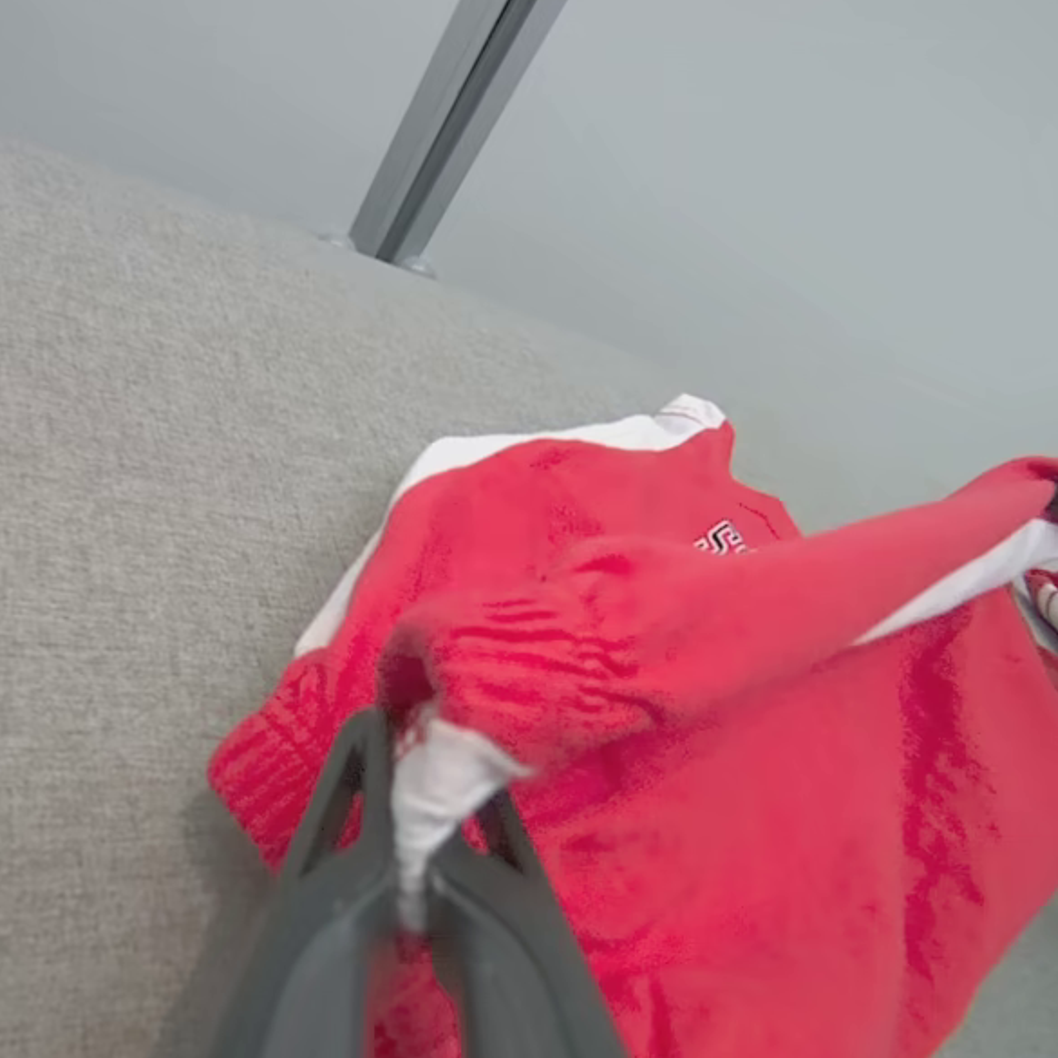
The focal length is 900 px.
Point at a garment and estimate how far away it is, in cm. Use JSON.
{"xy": [789, 805], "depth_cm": 18.1}
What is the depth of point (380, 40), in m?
0.539
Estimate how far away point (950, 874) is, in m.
0.210
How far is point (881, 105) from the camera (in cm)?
65.0
